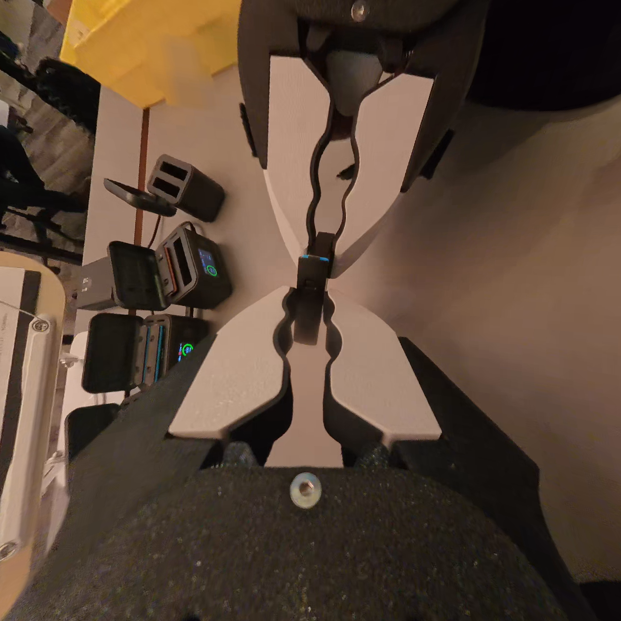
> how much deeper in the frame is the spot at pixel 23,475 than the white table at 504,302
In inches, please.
Looks like 2 inches.
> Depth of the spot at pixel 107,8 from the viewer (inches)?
It's roughly 15 inches from the lens.
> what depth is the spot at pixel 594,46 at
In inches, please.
Estimated at 6 inches.
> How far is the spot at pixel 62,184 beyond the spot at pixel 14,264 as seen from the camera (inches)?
83 inches.
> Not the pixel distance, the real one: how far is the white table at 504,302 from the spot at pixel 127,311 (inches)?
Looks like 18 inches.
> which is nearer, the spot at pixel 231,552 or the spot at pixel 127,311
Should be the spot at pixel 231,552.
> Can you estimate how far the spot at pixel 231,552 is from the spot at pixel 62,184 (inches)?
Just about 135 inches.
